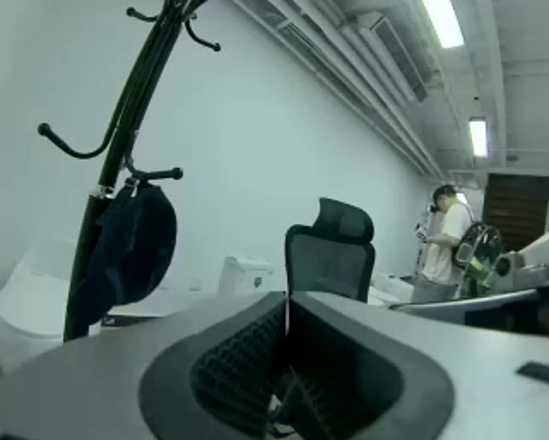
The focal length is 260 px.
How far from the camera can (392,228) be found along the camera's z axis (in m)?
4.163

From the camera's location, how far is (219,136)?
186.4 cm

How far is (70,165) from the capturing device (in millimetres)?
1235

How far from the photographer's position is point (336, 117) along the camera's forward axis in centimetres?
272.9

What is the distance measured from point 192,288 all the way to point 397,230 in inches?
142.82

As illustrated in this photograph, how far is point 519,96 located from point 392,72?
159.7 centimetres

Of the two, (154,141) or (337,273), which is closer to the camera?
(337,273)

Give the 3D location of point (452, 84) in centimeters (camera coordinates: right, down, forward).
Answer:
(208.0, -147.1, 233.2)

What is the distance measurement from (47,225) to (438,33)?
2947 millimetres

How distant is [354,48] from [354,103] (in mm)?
865

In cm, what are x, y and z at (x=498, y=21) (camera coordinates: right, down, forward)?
(189.9, -153.8, 130.2)

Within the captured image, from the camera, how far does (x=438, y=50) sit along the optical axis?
69.47 inches

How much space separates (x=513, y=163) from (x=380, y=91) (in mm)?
3006

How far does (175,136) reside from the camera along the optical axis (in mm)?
1642

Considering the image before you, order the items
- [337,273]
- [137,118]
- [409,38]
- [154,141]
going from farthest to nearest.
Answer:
[409,38] > [154,141] > [337,273] > [137,118]

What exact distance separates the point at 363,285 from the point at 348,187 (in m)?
2.026

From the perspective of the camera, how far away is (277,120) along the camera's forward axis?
219.6 cm

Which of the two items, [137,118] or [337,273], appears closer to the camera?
[137,118]

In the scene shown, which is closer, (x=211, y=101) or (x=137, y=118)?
(x=137, y=118)

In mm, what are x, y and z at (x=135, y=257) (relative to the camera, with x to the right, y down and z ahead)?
(-229, 69, 412)

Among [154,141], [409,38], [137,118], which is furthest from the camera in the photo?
[409,38]

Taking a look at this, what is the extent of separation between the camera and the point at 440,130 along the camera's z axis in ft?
11.266

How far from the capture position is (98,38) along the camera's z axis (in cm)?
112.7
